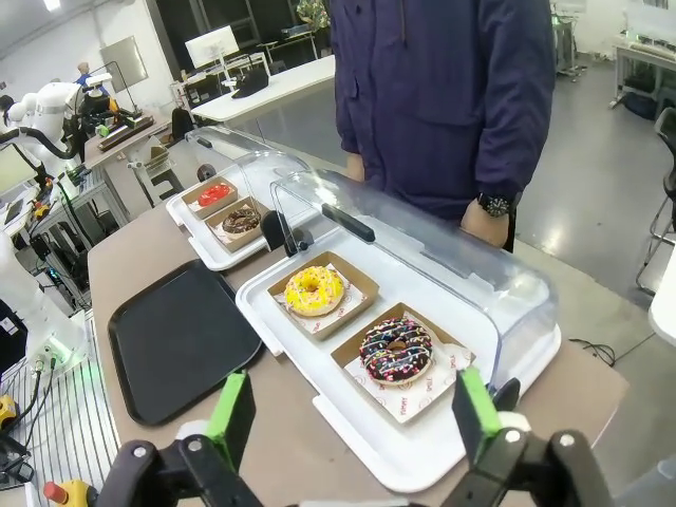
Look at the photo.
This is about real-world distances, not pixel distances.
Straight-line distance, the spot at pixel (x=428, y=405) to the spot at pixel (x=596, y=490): 37.8 centimeters.
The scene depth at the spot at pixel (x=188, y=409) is 50.4 centimeters.
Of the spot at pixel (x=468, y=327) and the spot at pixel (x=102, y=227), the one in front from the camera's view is the spot at pixel (x=468, y=327).
